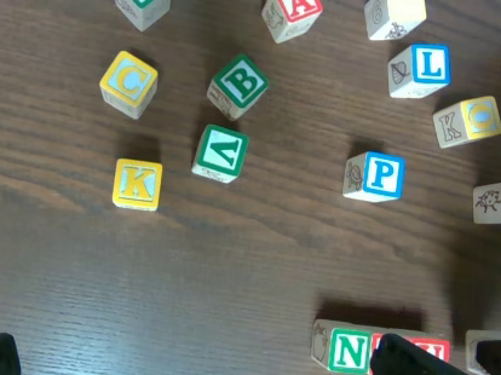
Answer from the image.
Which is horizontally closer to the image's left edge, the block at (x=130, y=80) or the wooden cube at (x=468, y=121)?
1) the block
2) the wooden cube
1
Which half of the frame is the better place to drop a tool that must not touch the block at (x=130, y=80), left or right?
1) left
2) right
2
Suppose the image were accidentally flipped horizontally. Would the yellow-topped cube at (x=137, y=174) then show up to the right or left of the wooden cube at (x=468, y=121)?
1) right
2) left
1
